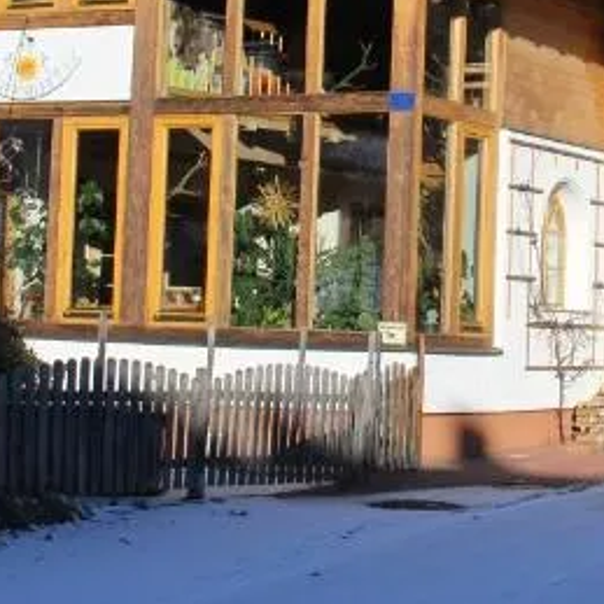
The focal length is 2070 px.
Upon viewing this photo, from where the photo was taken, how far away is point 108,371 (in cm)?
1560

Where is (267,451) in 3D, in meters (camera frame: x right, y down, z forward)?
(-0.28, 1.19, 16.69)

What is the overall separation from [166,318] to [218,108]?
2.15 meters

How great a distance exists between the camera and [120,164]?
69.6 ft

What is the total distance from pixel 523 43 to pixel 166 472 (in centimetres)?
715

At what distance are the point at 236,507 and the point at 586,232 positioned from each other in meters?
8.28

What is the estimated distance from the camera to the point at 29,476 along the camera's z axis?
14.5 m

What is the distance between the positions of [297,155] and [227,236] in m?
1.06

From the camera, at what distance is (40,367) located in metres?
15.0

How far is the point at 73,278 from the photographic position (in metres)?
21.6

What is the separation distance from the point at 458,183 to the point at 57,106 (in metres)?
4.48

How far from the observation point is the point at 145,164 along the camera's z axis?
20.9m

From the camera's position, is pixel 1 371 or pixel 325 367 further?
pixel 325 367

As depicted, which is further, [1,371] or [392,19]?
[392,19]

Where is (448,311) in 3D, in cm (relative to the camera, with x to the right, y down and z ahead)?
(140, 9, 1980)

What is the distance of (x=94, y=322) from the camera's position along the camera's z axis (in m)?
21.2

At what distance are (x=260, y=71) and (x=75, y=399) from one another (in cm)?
659

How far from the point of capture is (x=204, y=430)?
15984 mm

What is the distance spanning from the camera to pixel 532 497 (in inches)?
644

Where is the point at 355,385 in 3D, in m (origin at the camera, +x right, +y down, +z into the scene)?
(0.45, 0.71, 17.60)

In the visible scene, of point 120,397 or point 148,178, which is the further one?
point 148,178
